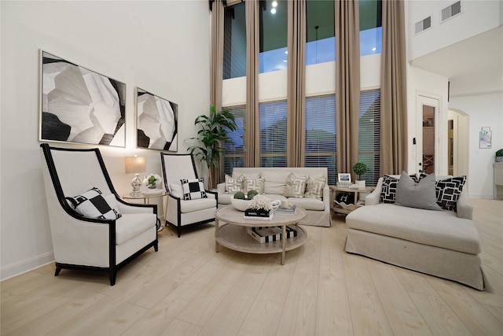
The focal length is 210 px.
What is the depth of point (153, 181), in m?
2.85
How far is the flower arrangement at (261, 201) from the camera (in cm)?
212.7
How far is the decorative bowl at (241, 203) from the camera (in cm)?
235.5
